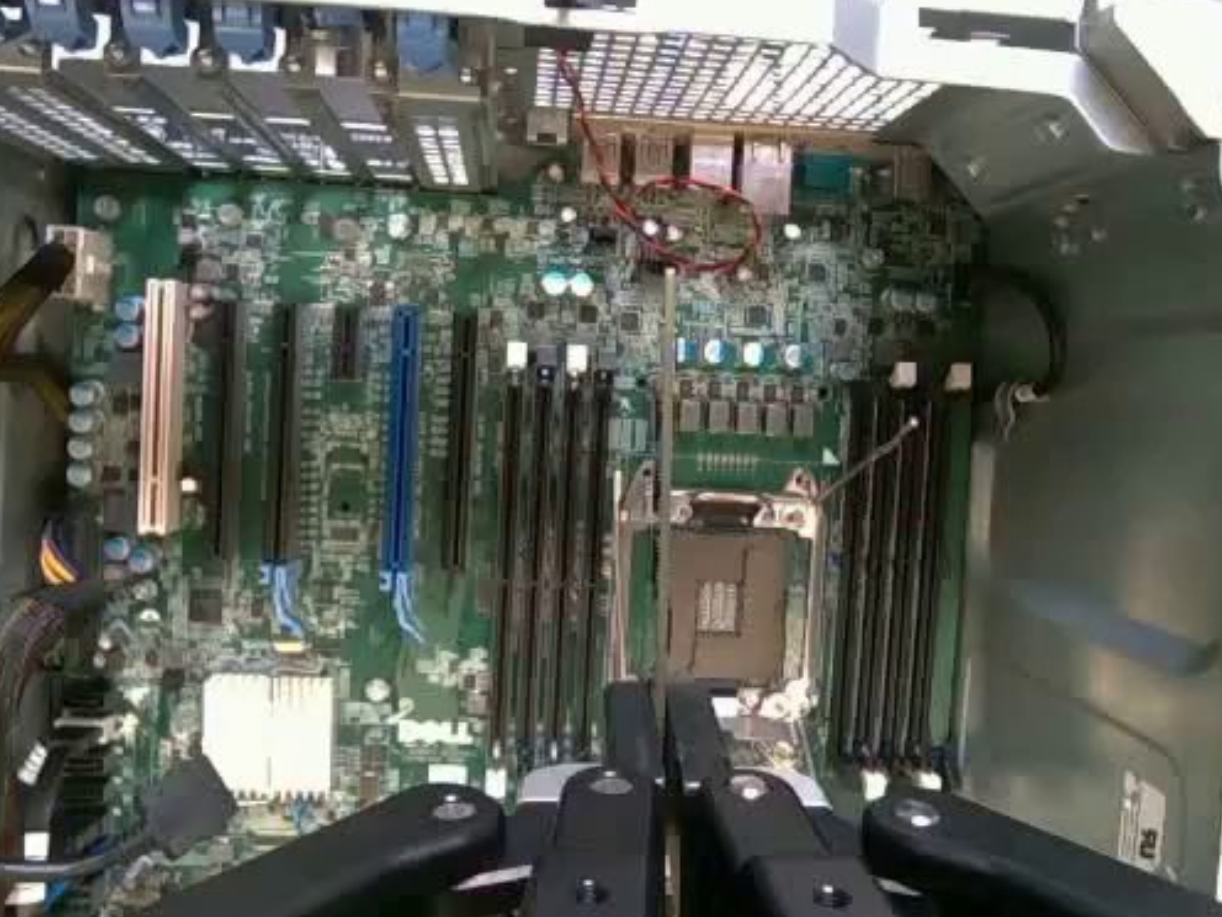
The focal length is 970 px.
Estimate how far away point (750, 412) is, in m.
0.34
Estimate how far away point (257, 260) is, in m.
0.34
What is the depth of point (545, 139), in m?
0.32
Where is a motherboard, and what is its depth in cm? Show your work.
Pixel: (370, 410)
Endpoints: (100, 547), (950, 533)
Size in pixels = √((950 − 100)² + (547 − 533)²) = 850 px
Actual size ≈ 30.2 cm
Distance = focal length × actual size ÷ size in pixels = 970 × 30.2 ÷ 850 = 34.5 cm
